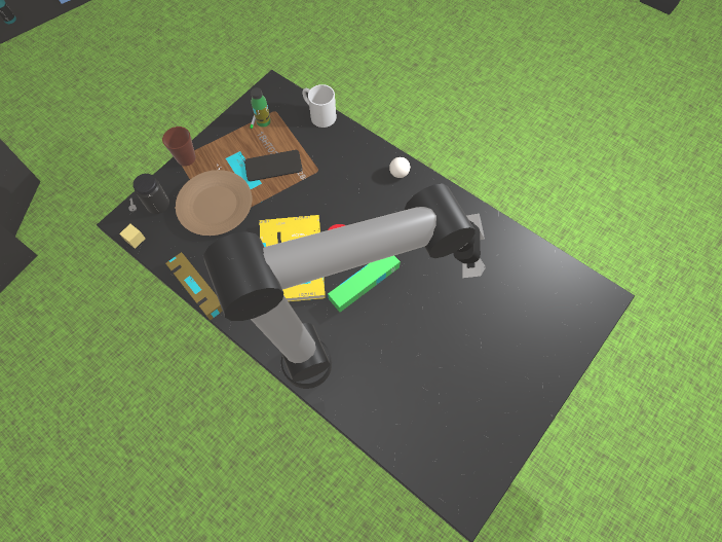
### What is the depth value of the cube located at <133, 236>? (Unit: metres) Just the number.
1.38

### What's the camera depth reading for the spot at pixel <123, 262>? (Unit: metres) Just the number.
2.09

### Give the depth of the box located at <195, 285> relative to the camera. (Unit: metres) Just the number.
1.33

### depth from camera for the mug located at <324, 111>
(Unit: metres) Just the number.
1.52

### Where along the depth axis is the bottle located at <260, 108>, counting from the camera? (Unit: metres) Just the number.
1.51

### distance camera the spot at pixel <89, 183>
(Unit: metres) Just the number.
2.25

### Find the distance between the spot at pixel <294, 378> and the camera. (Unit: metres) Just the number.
1.16

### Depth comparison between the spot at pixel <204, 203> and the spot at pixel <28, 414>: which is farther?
spot at pixel <28, 414>

